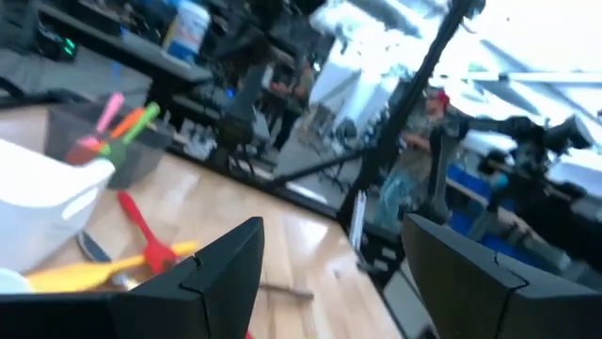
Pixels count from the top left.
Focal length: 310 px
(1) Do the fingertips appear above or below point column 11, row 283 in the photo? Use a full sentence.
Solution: In the photo, the fingertips are above point column 11, row 283.
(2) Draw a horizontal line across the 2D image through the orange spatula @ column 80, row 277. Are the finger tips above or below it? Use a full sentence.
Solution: In the 2D image, the finger tips are above the orange spatula @ column 80, row 277.
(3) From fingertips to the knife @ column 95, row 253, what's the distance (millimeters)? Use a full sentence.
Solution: The distance from the fingertips to the knife @ column 95, row 253 is 327 millimeters.
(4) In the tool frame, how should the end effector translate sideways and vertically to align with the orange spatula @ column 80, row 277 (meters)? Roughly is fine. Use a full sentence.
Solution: It's 0.22 meters left and 0.13 meters down in the gripper's frame.
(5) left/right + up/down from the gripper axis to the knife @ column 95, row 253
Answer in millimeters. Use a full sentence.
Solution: It's 236 millimeters left and 138 millimeters down in the gripper's frame.
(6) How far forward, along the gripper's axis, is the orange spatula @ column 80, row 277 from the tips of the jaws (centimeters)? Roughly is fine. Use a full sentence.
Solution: In the gripper's forward direction, the gap from the tips to the orange spatula @ column 80, row 277 measures 13 centimeters.
